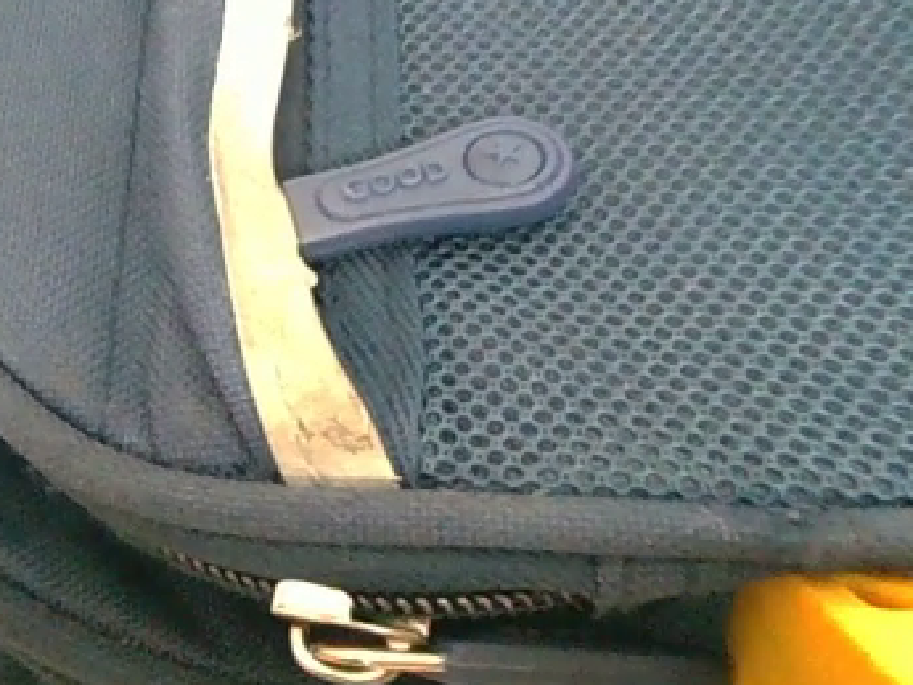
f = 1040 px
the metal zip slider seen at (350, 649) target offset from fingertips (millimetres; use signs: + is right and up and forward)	[+1, -1, -4]
